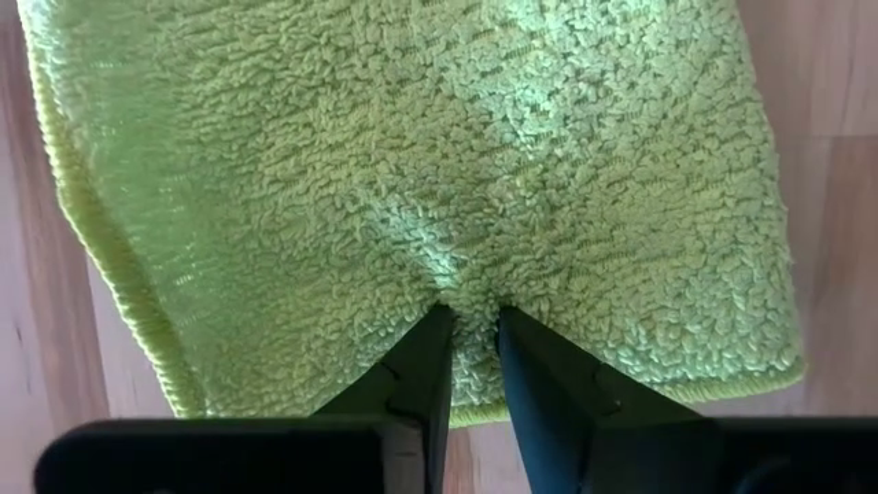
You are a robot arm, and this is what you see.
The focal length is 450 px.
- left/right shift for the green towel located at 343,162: Left: 31 millimetres.
